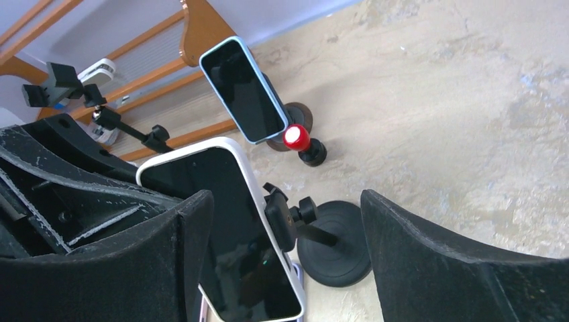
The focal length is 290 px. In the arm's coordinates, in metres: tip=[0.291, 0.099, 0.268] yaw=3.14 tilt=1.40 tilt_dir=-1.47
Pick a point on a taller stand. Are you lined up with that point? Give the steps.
Taller stand: at (323, 257)
Going straight down, the gripper lands at: (396, 263)
Error right in the image ≈ -0.090 m
Error up in the image ≈ 0.012 m
Image right, in the arm's axes = (cos(yaw), sin(yaw)) = (cos(3.14), sin(3.14)) = (-1.000, 0.002)
Image up, in the arm's axes = (-sin(yaw), cos(yaw)) = (-0.002, -1.000)
Move = error right × image right + error up × image up = -0.090 × (-1.000, 0.002) + 0.012 × (-0.002, -1.000) = (0.090, -0.012) m
Goal = tip + move = (0.291, 0.099) + (0.090, -0.012) = (0.381, 0.087) m
Distance to move = √(0.090² + (-0.012)²) = 0.091 m
Lined up (within 0.02 m)? 0.091 ≥ 0.02, so no
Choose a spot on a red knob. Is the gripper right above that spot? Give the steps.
Red knob: at (295, 137)
Going straight down, the gripper lands at: (396, 263)
Error right in the image ≈ -0.090 m
Error up in the image ≈ 0.161 m
Image right, in the arm's axes = (cos(yaw), sin(yaw)) = (cos(3.14), sin(3.14)) = (-1.000, 0.002)
Image up, in the arm's axes = (-sin(yaw), cos(yaw)) = (-0.002, -1.000)
Move = error right × image right + error up × image up = -0.090 × (-1.000, 0.002) + 0.161 × (-0.002, -1.000) = (0.090, -0.161) m
Goal = tip + move = (0.291, 0.099) + (0.090, -0.161) = (0.381, -0.062) m
Distance to move = √(0.090² + (-0.161)²) = 0.184 m
Lined up (within 0.02 m)? 0.184 ≥ 0.02, so no
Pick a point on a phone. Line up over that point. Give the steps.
Phone: at (231, 72)
Going straight down, the gripper lands at: (396, 263)
Error right in the image ≈ -0.151 m
Error up in the image ≈ 0.250 m
Image right, in the arm's axes = (cos(yaw), sin(yaw)) = (cos(3.14), sin(3.14)) = (-1.000, 0.002)
Image up, in the arm's axes = (-sin(yaw), cos(yaw)) = (-0.002, -1.000)
Move = error right × image right + error up × image up = -0.151 × (-1.000, 0.002) + 0.250 × (-0.002, -1.000) = (0.150, -0.250) m
Goal = tip + move = (0.291, 0.099) + (0.150, -0.250) = (0.441, -0.151) m
Distance to move = √(0.150² + (-0.250)²) = 0.292 m
Lined up to begin with (within 0.02 m)? 0.292 ≥ 0.02, so no
